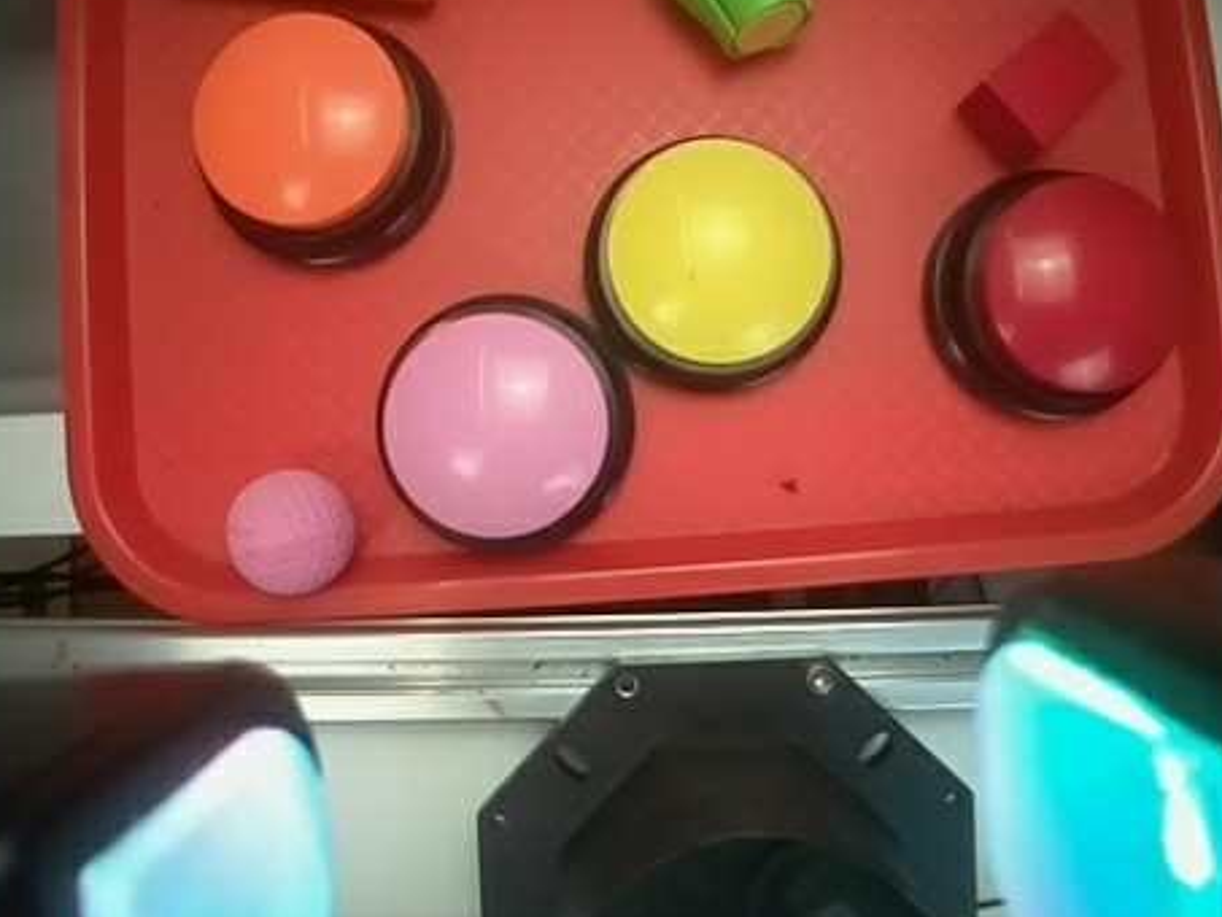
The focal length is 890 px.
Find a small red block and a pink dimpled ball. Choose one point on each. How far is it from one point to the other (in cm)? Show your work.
Small red block: pixel (1037, 87), depth ≈ 30.2 cm
Pink dimpled ball: pixel (292, 535), depth ≈ 27.8 cm
Gap in the image plane ≈ 28.9 cm
Depth gap = 30.2 - 27.8 = 2.4 cm
Total distance = √(gap in the image plane² + depth gap²) = √(28.9² + 2.4²) = 29.0 cm
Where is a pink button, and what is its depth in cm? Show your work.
Location: (497, 419)
Opposite edges: (504, 298), (504, 551)
Size in the image = 551 - 298 = 253 px
Physical size ≈ 8.1 cm
Depth = focal length · physical size / size in the image = 890 · 8.1 / 253 = 28.5 cm
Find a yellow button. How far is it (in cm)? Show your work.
Location: (716, 254)
Opposite edges: (586, 262), (840, 262)
Size in the image = 840 - 586 = 254 px
Physical size ≈ 8.1 cm
Depth = focal length · physical size / size in the image = 890 · 8.1 / 254 = 28.4 cm
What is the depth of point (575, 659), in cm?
28.7
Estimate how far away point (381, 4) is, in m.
0.314
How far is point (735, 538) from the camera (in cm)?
30.6
